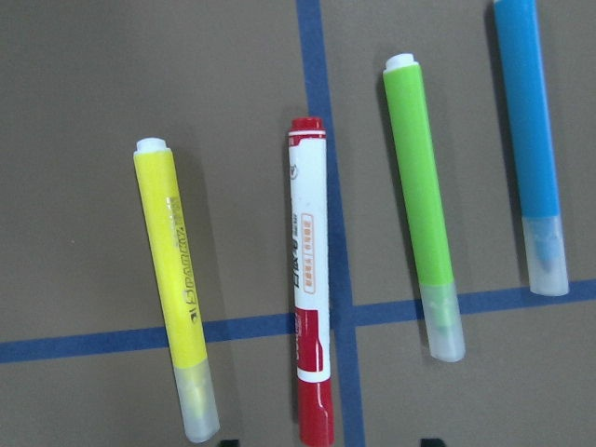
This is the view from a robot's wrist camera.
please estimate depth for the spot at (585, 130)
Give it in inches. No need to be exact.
8 in.
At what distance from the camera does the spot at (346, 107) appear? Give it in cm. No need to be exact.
Close to 19 cm.
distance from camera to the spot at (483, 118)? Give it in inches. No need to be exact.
I'd say 7 in.
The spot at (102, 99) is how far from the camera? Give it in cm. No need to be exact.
Roughly 18 cm.
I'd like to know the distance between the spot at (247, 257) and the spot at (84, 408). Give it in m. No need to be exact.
Roughly 0.11 m in a straight line.
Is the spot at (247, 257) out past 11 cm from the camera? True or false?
true
